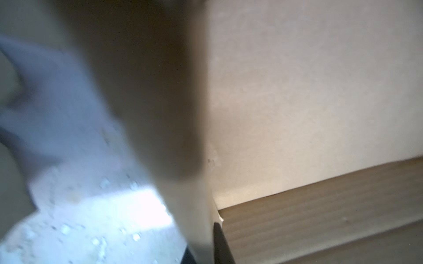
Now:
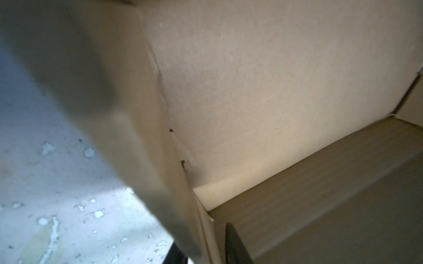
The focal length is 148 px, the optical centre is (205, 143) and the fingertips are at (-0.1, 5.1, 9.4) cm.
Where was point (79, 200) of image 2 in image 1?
[122, 224]
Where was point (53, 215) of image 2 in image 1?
[103, 236]
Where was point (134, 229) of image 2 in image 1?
[163, 252]
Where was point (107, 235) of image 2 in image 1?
[141, 257]
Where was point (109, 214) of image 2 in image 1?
[144, 238]
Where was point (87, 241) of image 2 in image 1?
[125, 260]
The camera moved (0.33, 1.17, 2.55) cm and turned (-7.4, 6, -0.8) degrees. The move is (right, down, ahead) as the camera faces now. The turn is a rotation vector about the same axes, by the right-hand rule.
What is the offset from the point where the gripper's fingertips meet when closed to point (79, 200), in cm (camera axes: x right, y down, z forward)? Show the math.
Same point in image 1: (122, 224)
Lens distortion: small
Corrected for the turn = (122, 224) rotated by (7.4, -6, 0.8) degrees = (105, 204)
Disparity in x = 105 - 79 = 26 px
Pixels from centre = 105 - 205 = -100 px
Depth = (focal length · move right - pixels from centre · move ahead) / disparity = (148 · 0.33 - (-100) · 2.55) / 26 = (48.84 - (-255)) / 26 = 303.84 / 26 = 11.7 cm
Right of the camera ≈ -10.0 cm
Down from the camera ≈ 4.1 cm
From the fingertips = (right, down, depth) - fingertips = (-10.0, 4.1, 11.7) - (-0.1, 5.1, 9.4) = (-9.9, -1.0, 2.3) cm
If I closed now, would that point be between the fingertips? no
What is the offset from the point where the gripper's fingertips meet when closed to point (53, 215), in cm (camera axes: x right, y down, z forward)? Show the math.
Same point in image 1: (103, 236)
Lens distortion: small
Corrected for the turn = (103, 236) rotated by (7.4, -6, 0.8) degrees = (86, 216)
Disparity in x = 86 - 53 = 33 px
Pixels from centre = 86 - 205 = -119 px
Depth = (focal length · move right - pixels from centre · move ahead) / disparity = (148 · 0.33 - (-119) · 2.55) / 33 = (48.84 - (-303.45)) / 33 = 352.29 / 33 = 10.7 cm
Right of the camera ≈ -11.1 cm
Down from the camera ≈ 4.8 cm
From the fingertips = (right, down, depth) - fingertips = (-11.1, 4.8, 10.7) - (-0.1, 5.1, 9.4) = (-11.0, -0.3, 1.3) cm
If I closed now, would that point be between the fingertips? no
